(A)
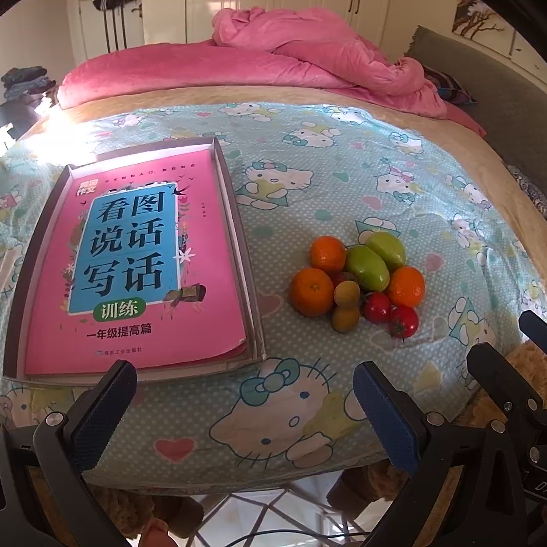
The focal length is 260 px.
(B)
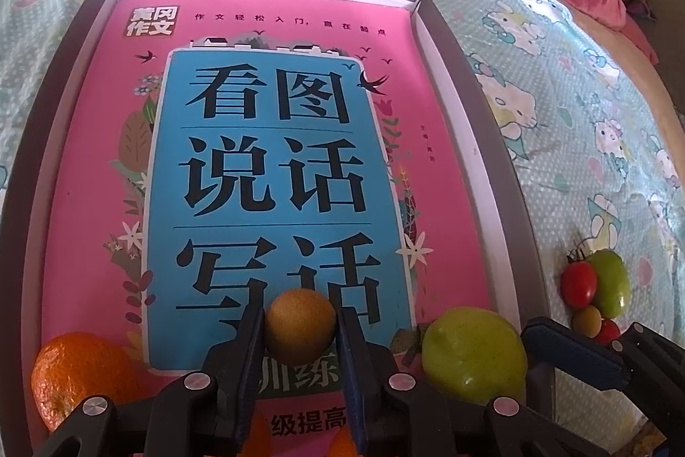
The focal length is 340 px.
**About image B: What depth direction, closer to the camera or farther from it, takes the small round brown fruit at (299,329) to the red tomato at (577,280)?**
farther

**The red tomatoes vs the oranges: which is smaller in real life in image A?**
red tomatoes

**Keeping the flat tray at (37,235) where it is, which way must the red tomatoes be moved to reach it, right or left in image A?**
left

